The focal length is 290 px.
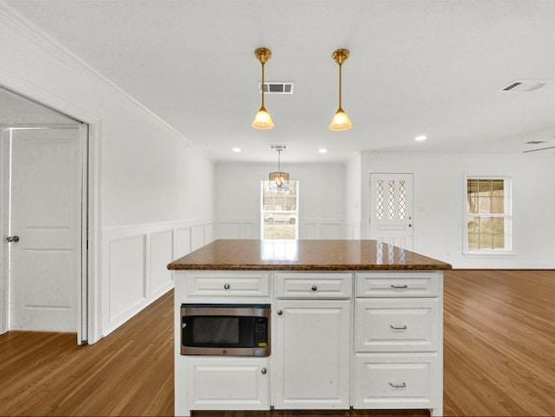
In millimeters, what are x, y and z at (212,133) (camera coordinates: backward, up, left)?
(-4529, 1177, 1019)

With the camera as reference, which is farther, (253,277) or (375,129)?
(375,129)

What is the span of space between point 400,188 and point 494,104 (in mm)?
2863

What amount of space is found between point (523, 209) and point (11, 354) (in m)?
8.26

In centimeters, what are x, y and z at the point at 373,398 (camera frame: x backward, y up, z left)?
(-170, -114, -57)

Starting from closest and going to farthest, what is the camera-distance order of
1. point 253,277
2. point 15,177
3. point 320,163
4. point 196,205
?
point 253,277
point 15,177
point 196,205
point 320,163

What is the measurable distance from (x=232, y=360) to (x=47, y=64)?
2495mm

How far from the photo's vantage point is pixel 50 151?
9.35 ft

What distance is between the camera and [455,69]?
8.03 ft

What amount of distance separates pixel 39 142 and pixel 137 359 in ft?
7.39

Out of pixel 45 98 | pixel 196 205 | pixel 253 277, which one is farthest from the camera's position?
pixel 196 205

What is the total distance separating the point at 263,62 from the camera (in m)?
2.23

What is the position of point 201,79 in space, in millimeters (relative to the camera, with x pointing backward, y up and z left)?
(-2679, 1192, 702)

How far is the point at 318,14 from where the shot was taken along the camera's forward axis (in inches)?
70.8

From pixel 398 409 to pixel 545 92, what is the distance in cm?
334

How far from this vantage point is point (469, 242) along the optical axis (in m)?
6.05

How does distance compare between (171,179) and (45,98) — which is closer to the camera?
(45,98)

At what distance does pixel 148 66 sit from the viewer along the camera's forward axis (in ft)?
8.11

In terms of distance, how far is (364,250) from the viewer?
2237mm

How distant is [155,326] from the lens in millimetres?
3087

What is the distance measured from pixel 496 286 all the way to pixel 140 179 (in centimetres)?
559

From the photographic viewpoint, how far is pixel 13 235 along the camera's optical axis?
2855mm

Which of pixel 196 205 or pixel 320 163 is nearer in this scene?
pixel 196 205
